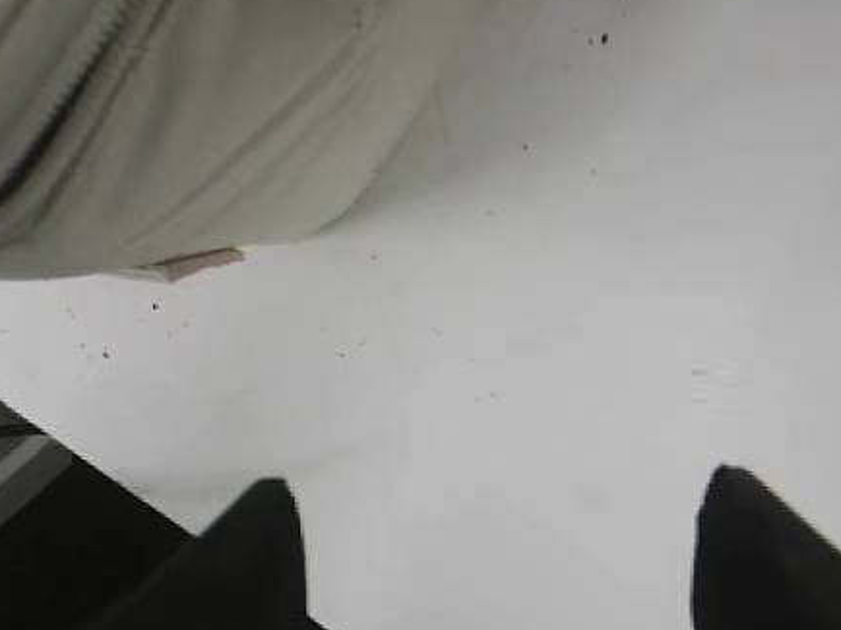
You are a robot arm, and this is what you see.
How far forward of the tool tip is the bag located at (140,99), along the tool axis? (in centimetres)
approx. 4.7 centimetres
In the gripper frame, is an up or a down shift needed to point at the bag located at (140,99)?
up
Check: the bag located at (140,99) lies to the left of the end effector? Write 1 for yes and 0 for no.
1
